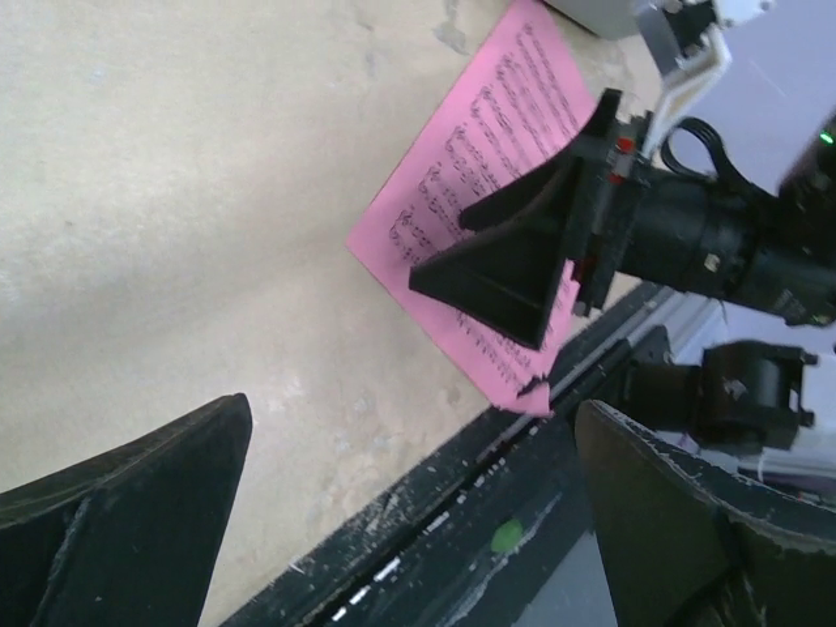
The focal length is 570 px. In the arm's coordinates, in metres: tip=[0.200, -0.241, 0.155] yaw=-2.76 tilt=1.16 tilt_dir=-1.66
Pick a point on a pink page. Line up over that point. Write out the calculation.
Pink page: pixel (515, 110)
Spot straight below the gripper: (189, 396)
Offset right in the image ~ 0.230 m
Offset up in the image ~ 0.213 m
Image right, in the arm's axes = (cos(yaw), sin(yaw)) = (cos(-2.76), sin(-2.76)) = (-0.928, -0.372)
Image up, in the arm's axes = (-sin(yaw), cos(yaw)) = (0.372, -0.928)
Move = offset right * image right + offset up * image up = 0.230 * (-0.928, -0.372) + 0.213 * (0.372, -0.928) = (-0.134, -0.283) m
Target = tip + move = (0.200, -0.241) + (-0.134, -0.283) = (0.066, -0.524) m
Length of the move = sqrt((-0.134)**2 + (-0.283)**2) = 0.313 m
Lined up already (within 0.02 m)? 0.313 >= 0.02, so no
